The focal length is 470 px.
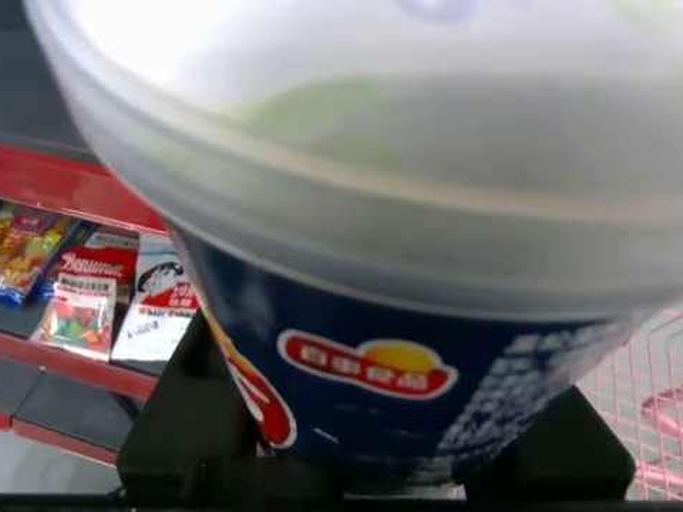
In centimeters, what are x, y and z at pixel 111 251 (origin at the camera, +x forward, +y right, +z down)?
(70.3, -36.1, -0.7)

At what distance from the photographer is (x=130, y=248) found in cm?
70.9

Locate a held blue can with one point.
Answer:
[424,370]

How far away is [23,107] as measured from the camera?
33.1 centimetres

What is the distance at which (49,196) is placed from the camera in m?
0.311

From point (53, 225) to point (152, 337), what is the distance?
11.10 inches

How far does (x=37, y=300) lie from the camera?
26.70 inches

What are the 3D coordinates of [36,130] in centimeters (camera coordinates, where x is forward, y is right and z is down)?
(31.4, -21.7, -8.9)

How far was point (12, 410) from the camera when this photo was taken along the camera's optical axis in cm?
96.3

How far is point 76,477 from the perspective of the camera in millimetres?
969

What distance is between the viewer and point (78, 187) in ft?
0.995

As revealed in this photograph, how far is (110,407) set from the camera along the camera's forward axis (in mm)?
983
